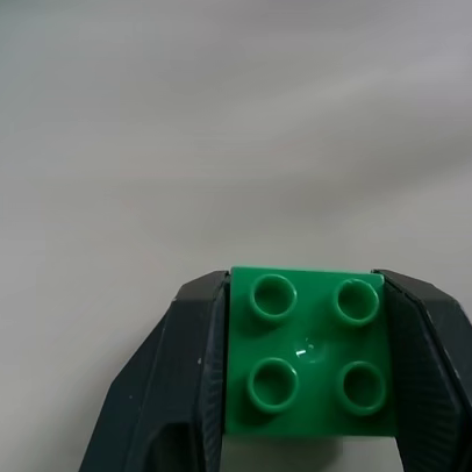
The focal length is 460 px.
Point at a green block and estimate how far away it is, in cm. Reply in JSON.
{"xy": [308, 349], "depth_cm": 8.7}
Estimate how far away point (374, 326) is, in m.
0.090
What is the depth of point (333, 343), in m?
0.088
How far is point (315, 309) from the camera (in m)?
0.090
